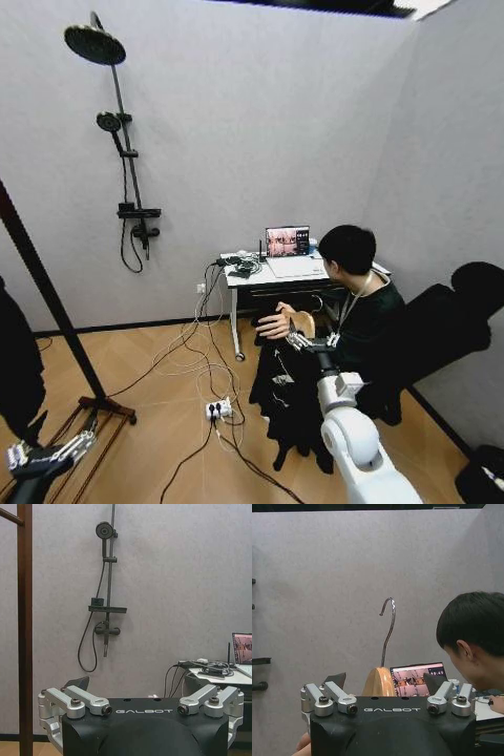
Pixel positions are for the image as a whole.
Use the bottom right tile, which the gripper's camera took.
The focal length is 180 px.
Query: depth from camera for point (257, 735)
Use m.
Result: 1.088 m
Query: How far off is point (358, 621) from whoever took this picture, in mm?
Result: 1242 mm
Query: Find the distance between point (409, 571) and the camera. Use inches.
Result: 52.5 in
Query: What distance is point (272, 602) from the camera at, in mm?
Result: 1198 mm
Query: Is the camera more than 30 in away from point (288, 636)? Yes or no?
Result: Yes
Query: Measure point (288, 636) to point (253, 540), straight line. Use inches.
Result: 28.7 in
